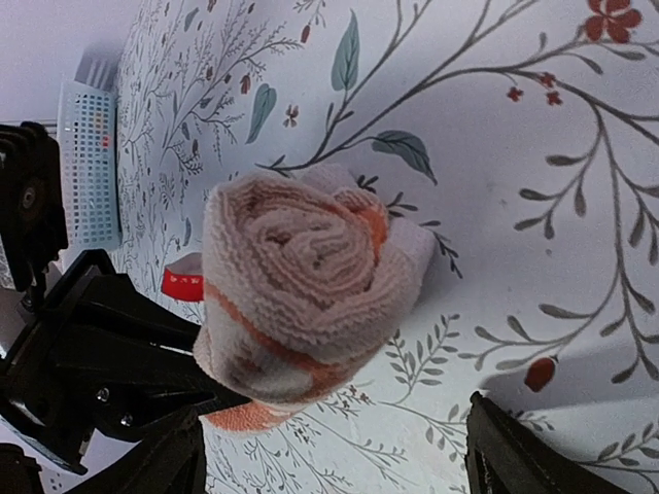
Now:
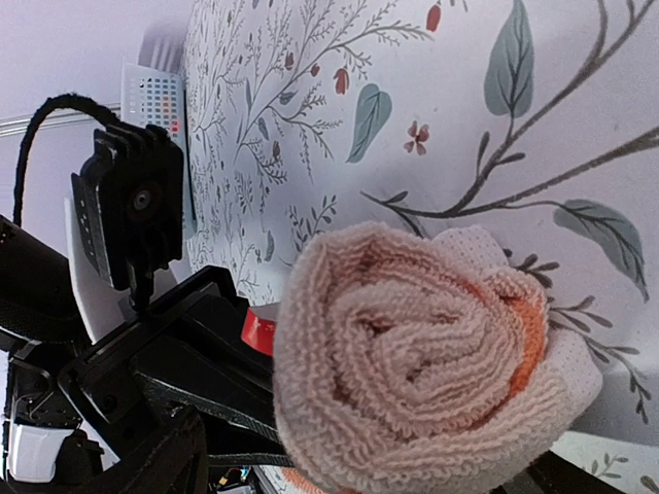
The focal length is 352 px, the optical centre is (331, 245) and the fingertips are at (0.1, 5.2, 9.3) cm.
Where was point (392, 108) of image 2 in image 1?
[277, 98]
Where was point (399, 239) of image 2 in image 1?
[273, 181]
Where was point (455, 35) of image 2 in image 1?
[317, 43]
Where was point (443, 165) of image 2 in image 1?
[306, 130]
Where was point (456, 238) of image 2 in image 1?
[313, 172]
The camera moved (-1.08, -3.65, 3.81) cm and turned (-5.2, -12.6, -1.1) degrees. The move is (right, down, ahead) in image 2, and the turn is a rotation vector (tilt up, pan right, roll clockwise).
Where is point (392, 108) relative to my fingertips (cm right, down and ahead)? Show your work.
Same point in image 1: (277, 98)
Lens distortion: too large to triangulate
Estimated depth: about 10.8 cm
Right of the camera: about 2.0 cm
Down from the camera: about -4.5 cm
From the fingertips = (right, down, depth) - fingertips = (2.0, -4.5, 10.8) - (0.1, 5.2, 9.3) = (1.9, -9.7, 1.5) cm
Would the fingertips close on that exact spot? no
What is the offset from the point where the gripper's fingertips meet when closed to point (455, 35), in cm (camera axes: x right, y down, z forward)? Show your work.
Same point in image 1: (317, 43)
Lens distortion: too large to triangulate
Estimated depth: about 8.0 cm
Right of the camera: about 3.4 cm
Down from the camera: about -5.7 cm
From the fingertips = (right, down, depth) - fingertips = (3.4, -5.7, 8.0) - (0.1, 5.2, 9.3) = (3.3, -10.9, -1.3) cm
Would the fingertips close on that exact spot? no
